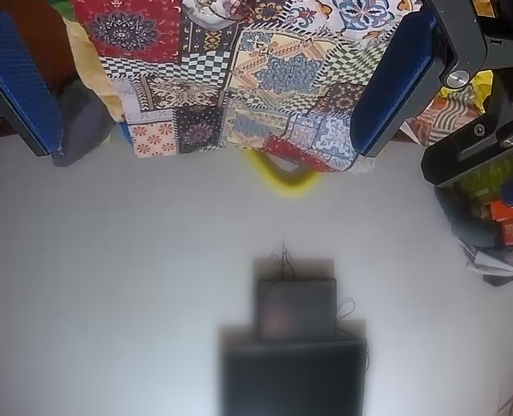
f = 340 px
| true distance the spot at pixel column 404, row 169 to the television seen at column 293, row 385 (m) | 1.33 |
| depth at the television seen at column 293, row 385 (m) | 1.51 |
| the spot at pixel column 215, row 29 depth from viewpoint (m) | 0.46 |
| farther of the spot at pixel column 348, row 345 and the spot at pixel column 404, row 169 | spot at pixel column 404, row 169 |
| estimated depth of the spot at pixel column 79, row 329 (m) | 1.51 |
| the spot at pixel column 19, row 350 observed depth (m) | 1.44 |
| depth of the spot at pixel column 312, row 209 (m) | 1.77 |
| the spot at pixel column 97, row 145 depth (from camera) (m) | 1.67 |
